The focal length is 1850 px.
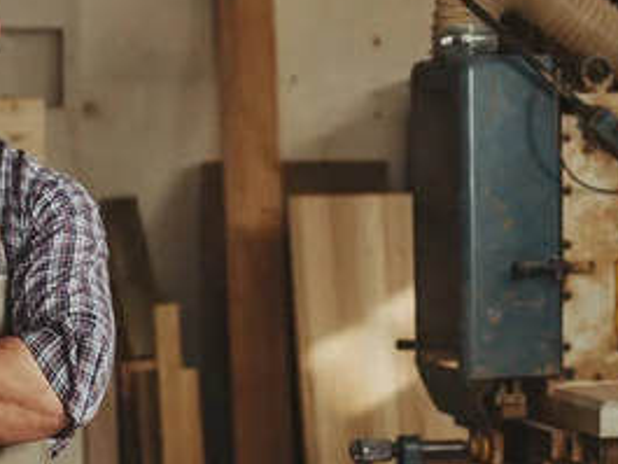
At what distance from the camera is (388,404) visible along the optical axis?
465 centimetres

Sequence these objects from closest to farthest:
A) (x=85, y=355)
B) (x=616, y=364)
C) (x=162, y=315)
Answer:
1. (x=85, y=355)
2. (x=616, y=364)
3. (x=162, y=315)

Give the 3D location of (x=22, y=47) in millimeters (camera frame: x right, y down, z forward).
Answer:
(-739, -474, 4776)

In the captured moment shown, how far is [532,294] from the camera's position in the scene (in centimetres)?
336

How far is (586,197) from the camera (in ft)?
11.1

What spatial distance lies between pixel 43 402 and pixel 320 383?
8.35ft

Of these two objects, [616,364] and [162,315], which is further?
[162,315]

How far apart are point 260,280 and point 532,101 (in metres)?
1.53

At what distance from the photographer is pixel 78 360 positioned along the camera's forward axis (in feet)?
7.02

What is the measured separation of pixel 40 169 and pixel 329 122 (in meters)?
2.71

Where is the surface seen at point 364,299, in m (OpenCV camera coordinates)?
(0.14, 0.17, 4.67)

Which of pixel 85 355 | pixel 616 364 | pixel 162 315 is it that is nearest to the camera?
pixel 85 355

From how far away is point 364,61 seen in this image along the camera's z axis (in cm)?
496

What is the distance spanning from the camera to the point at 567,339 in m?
3.39

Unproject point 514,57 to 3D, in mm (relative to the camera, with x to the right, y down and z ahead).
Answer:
(372, -317, 3362)

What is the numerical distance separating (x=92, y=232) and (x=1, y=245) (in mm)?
112

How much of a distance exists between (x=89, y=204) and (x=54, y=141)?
255cm

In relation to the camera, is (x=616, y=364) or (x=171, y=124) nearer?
(x=616, y=364)

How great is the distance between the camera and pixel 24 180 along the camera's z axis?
2225 mm

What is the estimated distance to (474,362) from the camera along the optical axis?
3.34m

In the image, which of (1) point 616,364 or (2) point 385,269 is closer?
(1) point 616,364

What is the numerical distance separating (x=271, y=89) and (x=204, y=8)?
0.29 m

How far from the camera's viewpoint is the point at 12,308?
2.20 m
